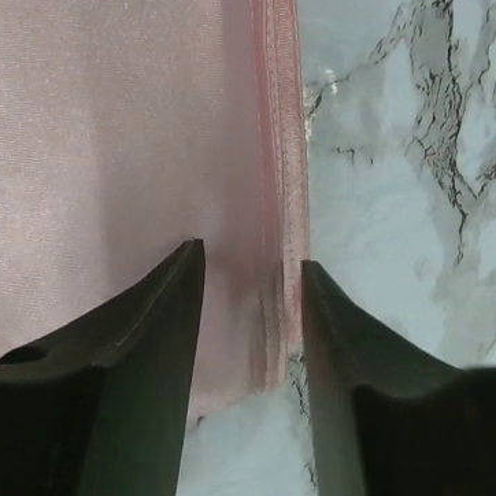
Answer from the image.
Q1. I need the approach-axis distance from the fingertips to the pink cloth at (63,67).
A. 1.3 inches
B. 9.1 inches
C. 2.5 inches
D. 4.8 inches
A1. A

Q2. To get my fingers lined up with the pink cloth, which way and how far do I move sideways?
A. 1.8 inches to the right
B. 1.8 inches to the left
A2. B

